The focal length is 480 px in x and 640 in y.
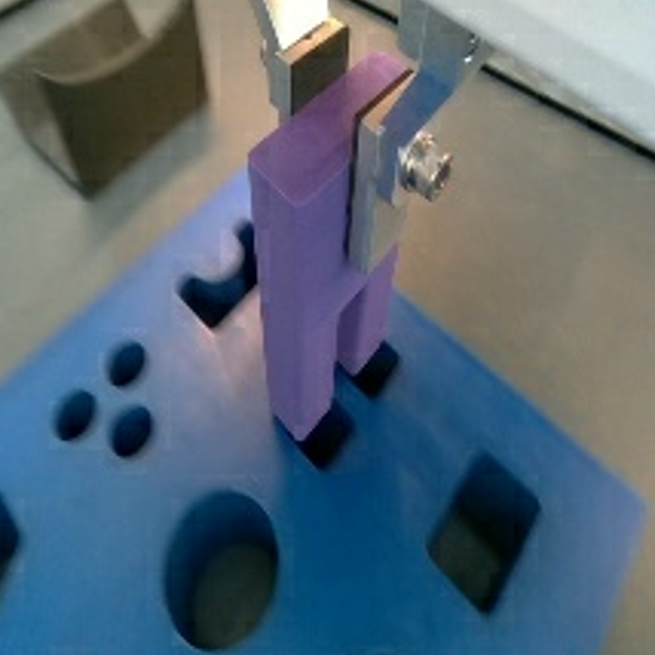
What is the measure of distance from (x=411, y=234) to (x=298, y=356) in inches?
7.06

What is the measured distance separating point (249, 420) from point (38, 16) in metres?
0.425

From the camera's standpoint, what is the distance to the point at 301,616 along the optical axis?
167mm

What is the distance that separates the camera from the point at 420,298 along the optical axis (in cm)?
29.4

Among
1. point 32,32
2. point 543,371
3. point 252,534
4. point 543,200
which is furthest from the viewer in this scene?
point 32,32

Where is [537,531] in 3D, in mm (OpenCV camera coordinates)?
(78, 57, 183)

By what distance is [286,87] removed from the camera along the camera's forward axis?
131mm

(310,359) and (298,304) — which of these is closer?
(298,304)

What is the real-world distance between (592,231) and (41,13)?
1.645 ft

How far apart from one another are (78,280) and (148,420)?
132 mm

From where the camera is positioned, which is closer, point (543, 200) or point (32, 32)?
point (543, 200)

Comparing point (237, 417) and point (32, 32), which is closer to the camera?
point (237, 417)

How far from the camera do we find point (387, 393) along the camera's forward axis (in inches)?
8.16

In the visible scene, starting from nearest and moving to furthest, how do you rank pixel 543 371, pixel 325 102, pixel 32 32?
pixel 325 102, pixel 543 371, pixel 32 32

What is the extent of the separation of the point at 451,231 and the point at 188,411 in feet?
0.652

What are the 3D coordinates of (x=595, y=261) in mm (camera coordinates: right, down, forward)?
(171, -32, 310)

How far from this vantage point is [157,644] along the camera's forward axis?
162mm

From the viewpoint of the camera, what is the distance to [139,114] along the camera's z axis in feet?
1.091

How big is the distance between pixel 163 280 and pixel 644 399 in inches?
10.21

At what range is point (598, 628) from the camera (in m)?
0.168

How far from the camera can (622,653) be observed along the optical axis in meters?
0.211

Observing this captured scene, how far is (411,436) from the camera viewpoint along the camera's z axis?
19.9cm

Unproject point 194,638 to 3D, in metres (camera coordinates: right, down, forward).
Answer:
(-0.056, 0.098, 0.202)
